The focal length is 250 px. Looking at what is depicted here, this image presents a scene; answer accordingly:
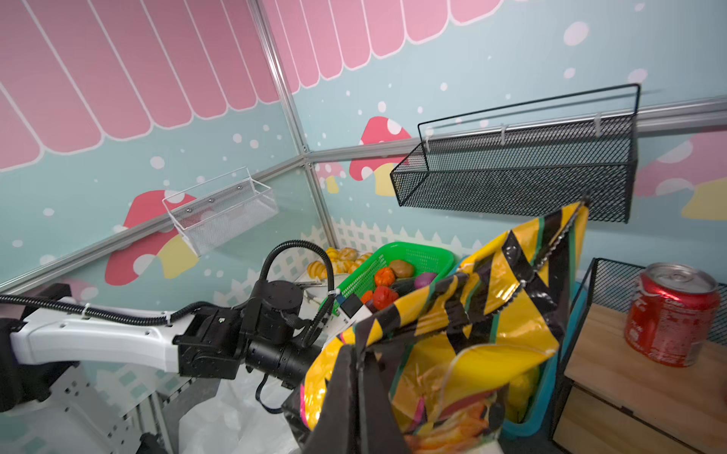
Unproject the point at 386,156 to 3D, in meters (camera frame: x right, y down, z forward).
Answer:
(0.087, -0.172, 0.774)

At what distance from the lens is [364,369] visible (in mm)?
78

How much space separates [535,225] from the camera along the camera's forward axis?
95mm

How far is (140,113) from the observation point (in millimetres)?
662

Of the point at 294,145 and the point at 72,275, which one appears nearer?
the point at 72,275

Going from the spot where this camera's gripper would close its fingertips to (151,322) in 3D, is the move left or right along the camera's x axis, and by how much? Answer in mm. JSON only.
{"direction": "left", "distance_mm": 275}

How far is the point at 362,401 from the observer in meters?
0.066

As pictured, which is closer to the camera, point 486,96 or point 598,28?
point 598,28

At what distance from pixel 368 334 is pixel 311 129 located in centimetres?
93.3

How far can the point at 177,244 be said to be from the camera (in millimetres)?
745

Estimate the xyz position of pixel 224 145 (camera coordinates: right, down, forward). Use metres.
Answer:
(-0.423, -0.213, 0.812)

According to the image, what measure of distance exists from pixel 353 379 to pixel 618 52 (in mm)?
586

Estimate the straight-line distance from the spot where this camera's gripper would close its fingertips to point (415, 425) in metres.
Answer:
0.032

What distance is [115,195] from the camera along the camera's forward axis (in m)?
0.642

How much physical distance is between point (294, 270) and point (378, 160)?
54.6cm

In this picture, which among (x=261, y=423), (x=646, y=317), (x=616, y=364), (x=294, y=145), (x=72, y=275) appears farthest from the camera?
(x=294, y=145)

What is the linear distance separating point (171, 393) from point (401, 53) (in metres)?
1.103

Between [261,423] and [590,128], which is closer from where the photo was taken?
[590,128]

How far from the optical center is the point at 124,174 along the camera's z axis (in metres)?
0.650

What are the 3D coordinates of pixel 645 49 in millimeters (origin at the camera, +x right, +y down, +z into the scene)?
(424, -230, 372)

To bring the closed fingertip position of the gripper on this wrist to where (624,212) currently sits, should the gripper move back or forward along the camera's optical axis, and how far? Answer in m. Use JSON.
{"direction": "forward", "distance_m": 0.235}

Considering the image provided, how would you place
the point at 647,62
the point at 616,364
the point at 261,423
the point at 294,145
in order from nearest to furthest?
the point at 616,364 → the point at 647,62 → the point at 261,423 → the point at 294,145

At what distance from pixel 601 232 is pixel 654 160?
0.144 meters

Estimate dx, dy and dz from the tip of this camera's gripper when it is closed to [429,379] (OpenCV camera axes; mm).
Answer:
(29, 8, 3)

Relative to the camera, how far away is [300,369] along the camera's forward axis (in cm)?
35.4

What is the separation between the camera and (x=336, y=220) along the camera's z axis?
108.9cm

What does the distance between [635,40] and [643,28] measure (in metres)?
0.014
